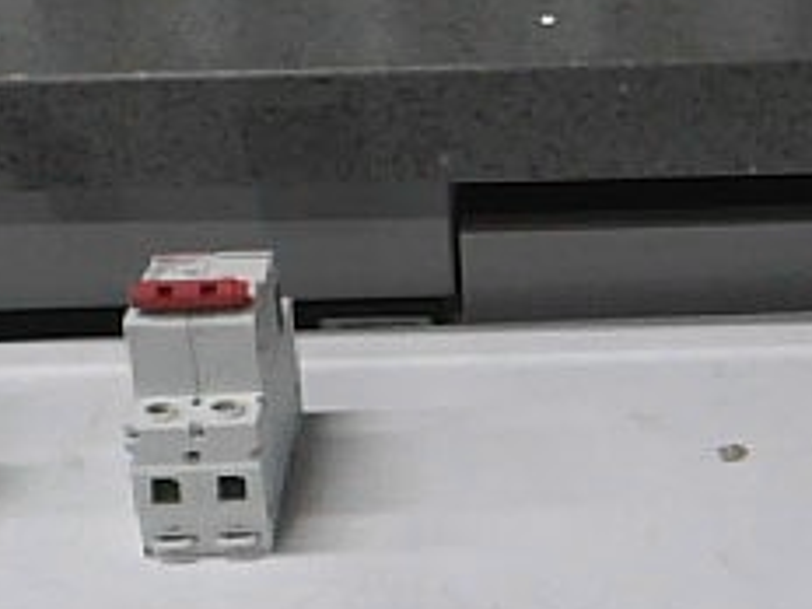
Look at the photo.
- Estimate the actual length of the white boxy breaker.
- About 0.080 meters.
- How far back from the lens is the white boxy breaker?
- About 0.456 meters.
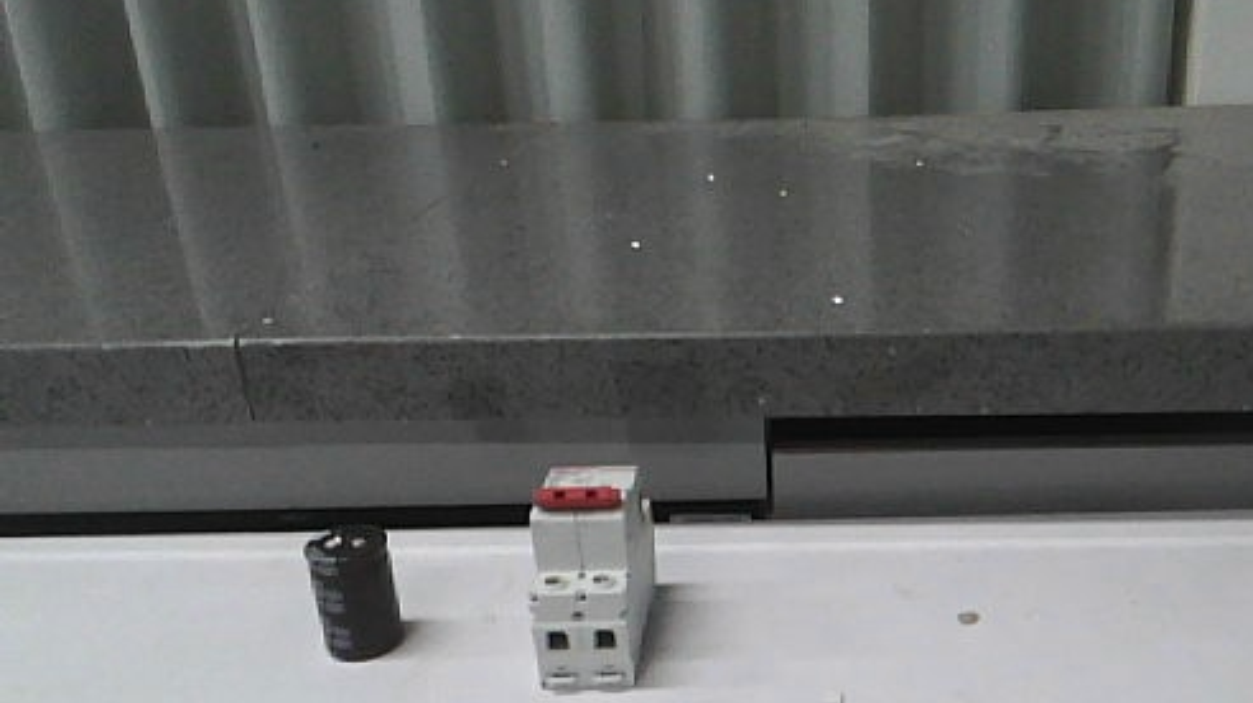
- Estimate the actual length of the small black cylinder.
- About 0.052 meters.
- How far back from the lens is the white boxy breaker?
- About 0.460 meters.
